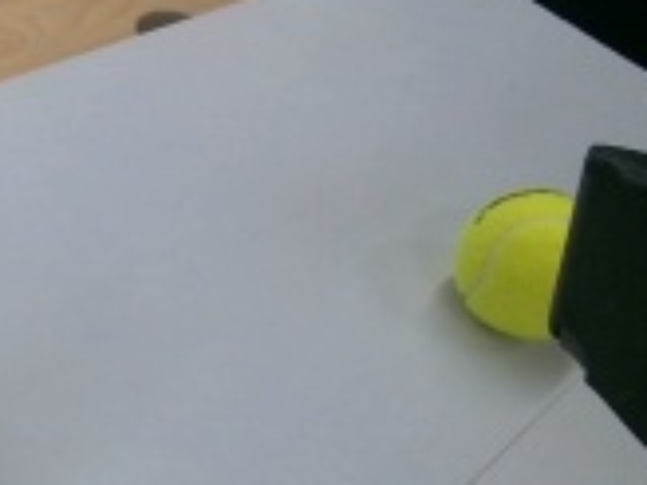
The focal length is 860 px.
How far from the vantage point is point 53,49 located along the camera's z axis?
505 millimetres

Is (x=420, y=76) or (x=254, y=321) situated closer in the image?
(x=254, y=321)

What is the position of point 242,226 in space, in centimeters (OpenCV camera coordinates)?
(-4.0, -0.7, 41.4)

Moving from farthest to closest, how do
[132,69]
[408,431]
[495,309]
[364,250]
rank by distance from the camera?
[132,69] > [364,250] > [495,309] > [408,431]

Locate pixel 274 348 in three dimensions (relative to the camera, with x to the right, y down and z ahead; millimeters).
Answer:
(-22, 45, 366)

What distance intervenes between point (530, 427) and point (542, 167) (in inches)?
7.65

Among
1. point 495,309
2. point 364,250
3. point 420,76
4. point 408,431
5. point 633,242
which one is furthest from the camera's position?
point 420,76

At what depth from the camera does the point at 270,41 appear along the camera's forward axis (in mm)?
542

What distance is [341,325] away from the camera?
1.276 feet

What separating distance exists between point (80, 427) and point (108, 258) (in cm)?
9.0

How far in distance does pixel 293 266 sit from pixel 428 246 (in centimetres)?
7.6

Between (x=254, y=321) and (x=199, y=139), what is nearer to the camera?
(x=254, y=321)

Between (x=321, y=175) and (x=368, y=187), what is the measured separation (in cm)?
2.6

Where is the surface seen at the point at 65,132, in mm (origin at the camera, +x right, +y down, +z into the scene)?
(-131, -57, 423)

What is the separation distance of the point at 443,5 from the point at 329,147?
215 mm

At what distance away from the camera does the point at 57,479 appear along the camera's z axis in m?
0.290

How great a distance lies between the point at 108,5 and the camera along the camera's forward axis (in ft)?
1.829

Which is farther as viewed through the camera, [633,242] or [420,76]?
[420,76]

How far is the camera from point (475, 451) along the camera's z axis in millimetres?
364

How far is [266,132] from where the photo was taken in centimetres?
47.4

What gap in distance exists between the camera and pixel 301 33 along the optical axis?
56.0cm

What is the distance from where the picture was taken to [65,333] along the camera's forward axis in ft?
1.102
